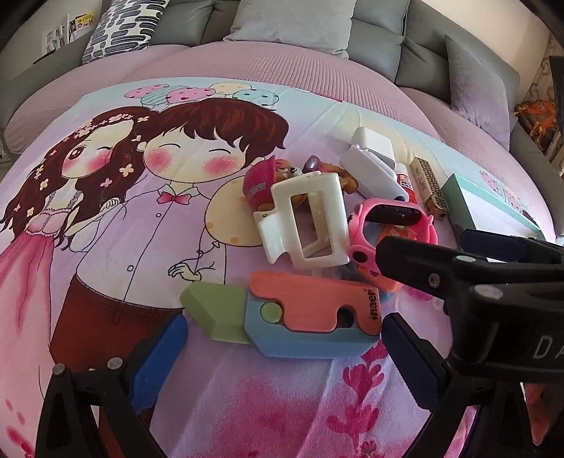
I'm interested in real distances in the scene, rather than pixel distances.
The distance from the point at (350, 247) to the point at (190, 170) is 5 inches.
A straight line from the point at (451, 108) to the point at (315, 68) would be 23 inches long.
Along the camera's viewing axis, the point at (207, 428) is 3 inches out.
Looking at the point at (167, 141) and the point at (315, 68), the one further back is the point at (315, 68).
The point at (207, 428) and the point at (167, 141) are 8 inches apart.
